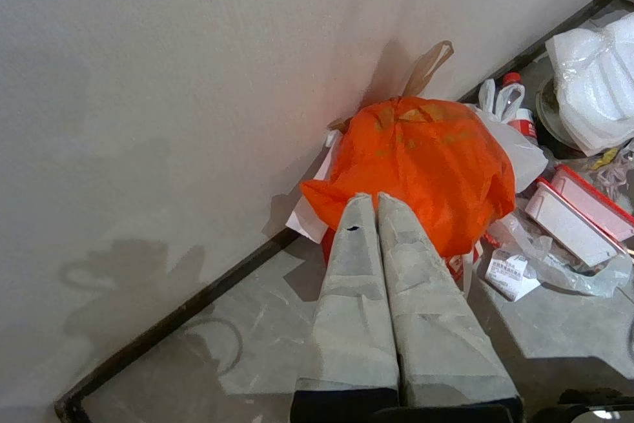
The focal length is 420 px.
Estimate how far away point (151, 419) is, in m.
0.655
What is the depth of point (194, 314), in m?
0.705
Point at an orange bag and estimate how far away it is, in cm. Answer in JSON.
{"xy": [434, 153], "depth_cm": 45.7}
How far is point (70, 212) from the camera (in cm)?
34.9
